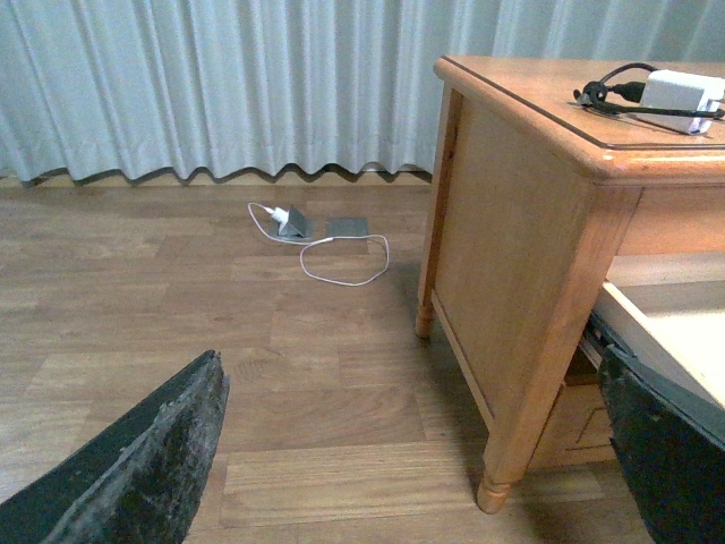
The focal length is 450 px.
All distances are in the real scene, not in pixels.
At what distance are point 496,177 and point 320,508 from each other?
1.668 feet

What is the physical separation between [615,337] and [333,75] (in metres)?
1.352

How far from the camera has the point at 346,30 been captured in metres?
1.415

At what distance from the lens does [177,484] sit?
0.081 m

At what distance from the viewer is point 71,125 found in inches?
57.20

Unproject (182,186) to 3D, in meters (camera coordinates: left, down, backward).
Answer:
(0.658, -0.338, -1.652)

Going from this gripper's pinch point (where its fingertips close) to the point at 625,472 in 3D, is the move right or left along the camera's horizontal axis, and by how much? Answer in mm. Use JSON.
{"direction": "right", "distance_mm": 44}

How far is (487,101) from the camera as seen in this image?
47.8cm

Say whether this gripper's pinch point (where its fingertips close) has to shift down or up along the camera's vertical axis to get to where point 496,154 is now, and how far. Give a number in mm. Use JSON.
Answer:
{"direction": "up", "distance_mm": 163}

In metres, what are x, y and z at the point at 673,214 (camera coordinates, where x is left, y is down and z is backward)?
(-0.248, -0.051, -0.358)

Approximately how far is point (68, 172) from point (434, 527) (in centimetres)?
162.6

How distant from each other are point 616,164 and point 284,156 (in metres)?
1.445

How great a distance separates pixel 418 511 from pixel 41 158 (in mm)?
1614

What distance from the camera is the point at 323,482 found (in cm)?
67.6

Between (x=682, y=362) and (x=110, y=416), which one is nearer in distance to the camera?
(x=682, y=362)

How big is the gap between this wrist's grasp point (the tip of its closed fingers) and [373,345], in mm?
847

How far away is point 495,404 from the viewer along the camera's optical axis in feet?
1.915

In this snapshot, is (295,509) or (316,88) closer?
(295,509)

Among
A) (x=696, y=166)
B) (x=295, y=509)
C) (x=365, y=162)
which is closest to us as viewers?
(x=696, y=166)

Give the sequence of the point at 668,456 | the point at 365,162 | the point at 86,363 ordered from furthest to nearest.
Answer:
the point at 365,162 → the point at 86,363 → the point at 668,456

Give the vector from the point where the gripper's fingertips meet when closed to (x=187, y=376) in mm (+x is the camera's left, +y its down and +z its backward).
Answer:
(42, -3, 16)

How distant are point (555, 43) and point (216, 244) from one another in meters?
1.251

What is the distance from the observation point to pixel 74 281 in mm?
1098

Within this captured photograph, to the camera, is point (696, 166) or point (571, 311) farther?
point (571, 311)

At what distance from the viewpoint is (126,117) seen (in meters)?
1.466

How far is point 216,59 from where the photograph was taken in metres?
1.408

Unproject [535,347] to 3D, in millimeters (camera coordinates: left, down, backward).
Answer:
(-173, 69, -450)
